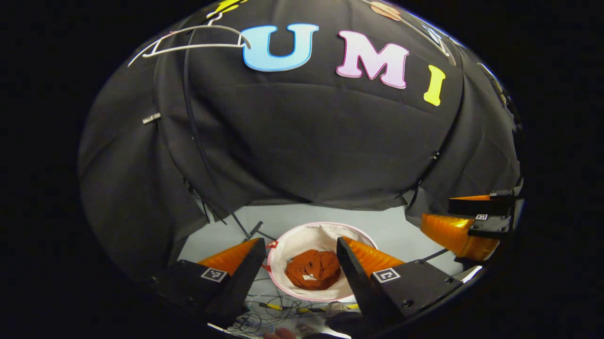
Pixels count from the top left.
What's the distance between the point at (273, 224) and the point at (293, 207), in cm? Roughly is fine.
22 cm
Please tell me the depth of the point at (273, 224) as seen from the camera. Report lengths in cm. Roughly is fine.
103 cm
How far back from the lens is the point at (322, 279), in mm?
488 mm
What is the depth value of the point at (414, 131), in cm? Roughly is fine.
62 cm
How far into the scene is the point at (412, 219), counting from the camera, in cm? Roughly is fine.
97 cm
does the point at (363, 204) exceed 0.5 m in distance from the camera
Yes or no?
yes
